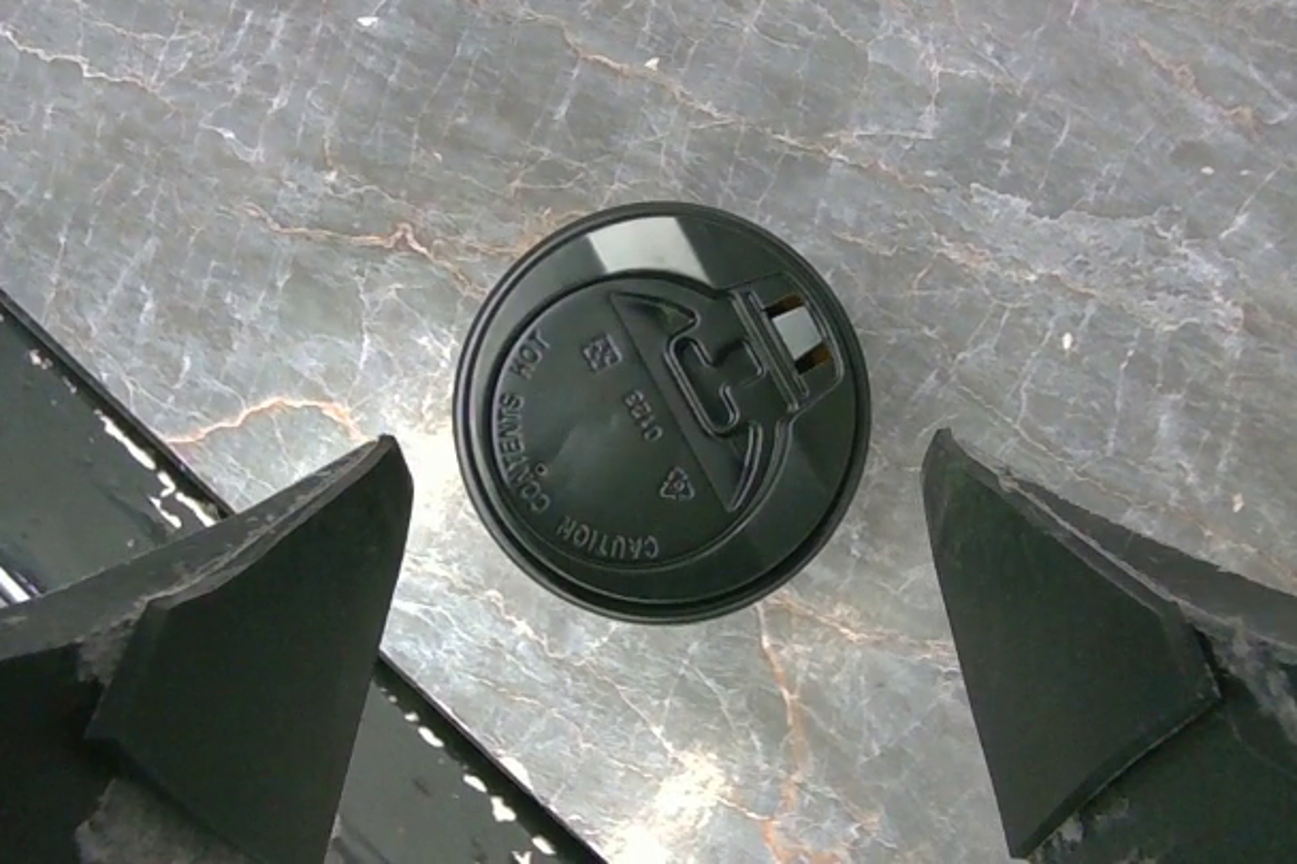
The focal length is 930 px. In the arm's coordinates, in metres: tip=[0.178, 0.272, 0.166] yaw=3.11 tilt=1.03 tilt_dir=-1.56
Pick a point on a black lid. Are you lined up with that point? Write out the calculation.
Black lid: at (662, 372)
Going straight down, the gripper lands at: (680, 464)
Gap right in the picture ≈ -0.004 m
Gap up in the picture ≈ 0.018 m
Picture right, in the arm's axes = (cos(yaw), sin(yaw)) = (cos(3.11), sin(3.11)) = (-1.000, 0.032)
Picture up, in the arm's axes = (-sin(yaw), cos(yaw)) = (-0.032, -1.000)
Move = gap right · picture right + gap up · picture up = -0.004 · (-1.000, 0.032) + 0.018 · (-0.032, -1.000) = (0.003, -0.018) m
New position = tip + move = (0.178, 0.272) + (0.003, -0.018) = (0.181, 0.254) m
Length of the move = √(0.003² + (-0.018)²) = 0.018 m
Lined up (within 0.02 m)? 0.018 < 0.02, so yes
